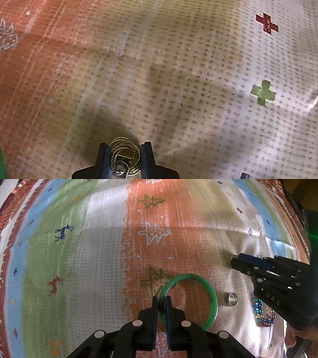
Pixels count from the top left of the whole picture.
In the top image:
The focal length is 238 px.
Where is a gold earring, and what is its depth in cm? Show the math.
Location: (125, 152)
Edges: (123, 136), (126, 178)
Size in the image = sqrt((126 - 123)^2 + (178 - 136)^2) = 42 px
Actual size: about 2.2 cm
Distance from the camera = focal length * actual size / size in the image = 238 * 2.2 / 42 = 12.5 cm
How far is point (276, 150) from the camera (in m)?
0.114
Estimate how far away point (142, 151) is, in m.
0.115
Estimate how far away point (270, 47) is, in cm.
13.8
